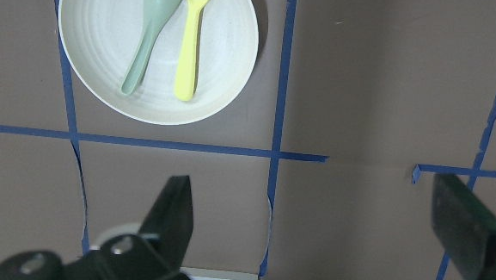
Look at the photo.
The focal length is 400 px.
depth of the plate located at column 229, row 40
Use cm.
42.4

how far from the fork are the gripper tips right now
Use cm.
28.9

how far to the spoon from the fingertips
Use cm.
30.3

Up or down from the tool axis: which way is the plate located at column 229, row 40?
up

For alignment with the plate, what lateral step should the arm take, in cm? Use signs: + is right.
-7.4

